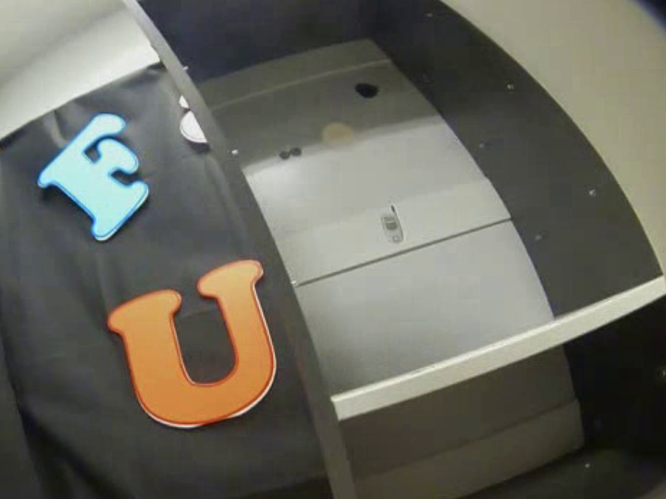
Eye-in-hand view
depth of the small staged cabinet @ x=481, y=271
[A] 0.619 meters
[B] 0.291 meters
Answer: [A] 0.619 meters
What's the camera's distance to the spot at x=272, y=212?
[A] 0.636 meters
[B] 0.290 meters
Answer: [A] 0.636 meters
Give the depth of the spot at x=335, y=65 relative to the camera.
[A] 0.766 meters
[B] 1.102 meters
Answer: [A] 0.766 meters
Length of the straight line joining the spot at x=272, y=212 and the small staged cabinet @ x=481, y=271?
[A] 0.518 meters
[B] 0.173 meters
[C] 0.299 meters
Answer: [C] 0.299 meters
